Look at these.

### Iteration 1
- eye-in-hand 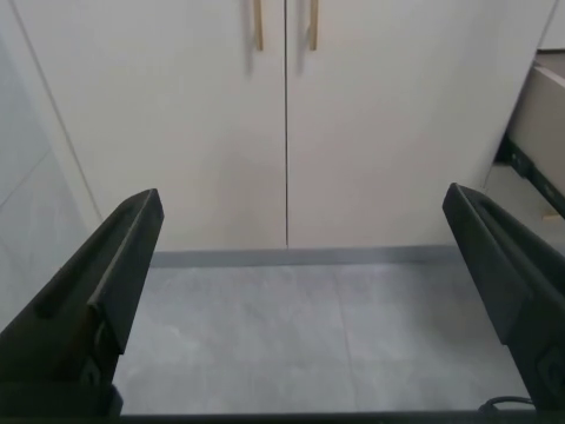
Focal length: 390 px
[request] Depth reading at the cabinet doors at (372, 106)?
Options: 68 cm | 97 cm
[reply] 68 cm
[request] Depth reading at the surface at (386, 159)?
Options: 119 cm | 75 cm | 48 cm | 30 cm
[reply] 75 cm

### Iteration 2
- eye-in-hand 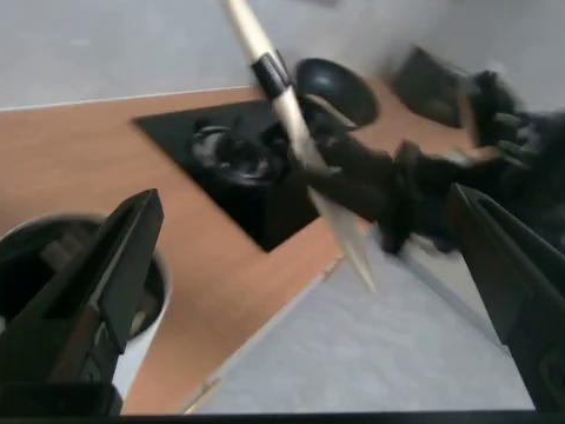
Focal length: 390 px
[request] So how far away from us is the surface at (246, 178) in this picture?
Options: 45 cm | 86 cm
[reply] 86 cm
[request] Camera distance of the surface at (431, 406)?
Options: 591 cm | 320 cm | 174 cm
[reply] 174 cm
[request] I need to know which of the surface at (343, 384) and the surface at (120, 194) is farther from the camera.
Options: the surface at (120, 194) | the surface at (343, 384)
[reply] the surface at (343, 384)
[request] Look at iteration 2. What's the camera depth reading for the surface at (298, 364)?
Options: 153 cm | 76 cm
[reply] 153 cm
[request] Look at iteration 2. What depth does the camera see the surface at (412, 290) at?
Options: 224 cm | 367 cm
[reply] 224 cm
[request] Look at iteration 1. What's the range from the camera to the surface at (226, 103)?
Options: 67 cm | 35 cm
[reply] 67 cm
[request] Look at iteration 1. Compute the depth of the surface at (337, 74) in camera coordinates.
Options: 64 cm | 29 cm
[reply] 64 cm
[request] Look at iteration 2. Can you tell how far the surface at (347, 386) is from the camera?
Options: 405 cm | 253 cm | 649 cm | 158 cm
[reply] 158 cm
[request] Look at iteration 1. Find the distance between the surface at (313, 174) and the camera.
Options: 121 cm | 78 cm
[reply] 78 cm
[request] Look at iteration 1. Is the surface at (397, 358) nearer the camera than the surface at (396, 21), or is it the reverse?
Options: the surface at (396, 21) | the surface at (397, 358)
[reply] the surface at (396, 21)
